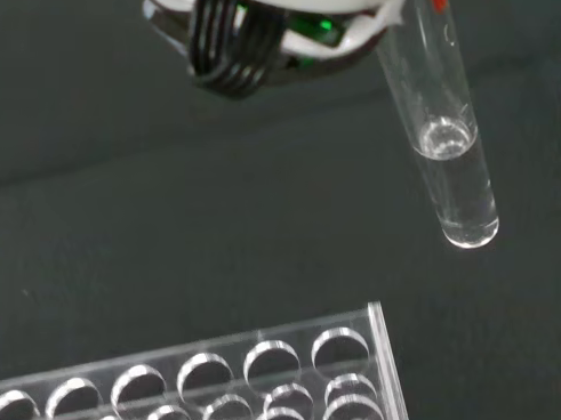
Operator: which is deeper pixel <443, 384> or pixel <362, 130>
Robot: Pixel <362, 130>.
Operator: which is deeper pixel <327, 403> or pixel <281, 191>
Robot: Pixel <281, 191>.
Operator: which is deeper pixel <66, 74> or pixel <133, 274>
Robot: Pixel <66, 74>.
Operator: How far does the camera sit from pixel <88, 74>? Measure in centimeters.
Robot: 48.0 cm.
